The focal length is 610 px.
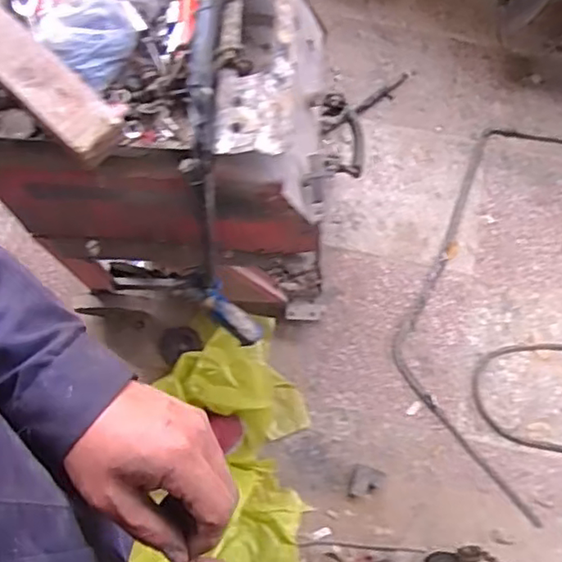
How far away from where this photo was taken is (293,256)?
984mm

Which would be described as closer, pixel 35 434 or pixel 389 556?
pixel 35 434

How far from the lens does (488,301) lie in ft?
5.345

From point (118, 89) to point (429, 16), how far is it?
140.5 cm

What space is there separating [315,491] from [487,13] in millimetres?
1445

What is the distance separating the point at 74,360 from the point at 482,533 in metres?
1.337

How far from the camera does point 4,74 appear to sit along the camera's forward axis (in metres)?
0.666

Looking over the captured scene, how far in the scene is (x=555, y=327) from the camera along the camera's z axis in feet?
5.336

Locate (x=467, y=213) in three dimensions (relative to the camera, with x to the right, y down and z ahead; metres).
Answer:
(0.491, -0.182, 1.668)

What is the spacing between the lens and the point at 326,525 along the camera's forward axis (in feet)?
4.796

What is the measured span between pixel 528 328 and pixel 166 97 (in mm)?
1220

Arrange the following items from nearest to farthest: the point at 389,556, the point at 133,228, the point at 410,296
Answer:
the point at 133,228
the point at 389,556
the point at 410,296

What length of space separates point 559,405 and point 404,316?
417mm

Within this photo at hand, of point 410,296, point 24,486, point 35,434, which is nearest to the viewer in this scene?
point 24,486

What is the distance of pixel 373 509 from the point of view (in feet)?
4.843

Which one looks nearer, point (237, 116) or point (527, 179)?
point (237, 116)

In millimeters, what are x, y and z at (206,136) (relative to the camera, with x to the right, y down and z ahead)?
(-84, -161, 671)

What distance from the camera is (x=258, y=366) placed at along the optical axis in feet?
4.700

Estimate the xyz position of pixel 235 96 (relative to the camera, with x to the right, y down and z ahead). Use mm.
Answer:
(-53, -216, 703)

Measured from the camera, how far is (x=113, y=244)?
1032 millimetres

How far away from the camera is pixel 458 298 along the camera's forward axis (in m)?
1.620

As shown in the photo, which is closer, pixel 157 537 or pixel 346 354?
pixel 157 537

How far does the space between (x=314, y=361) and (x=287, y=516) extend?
0.361 m
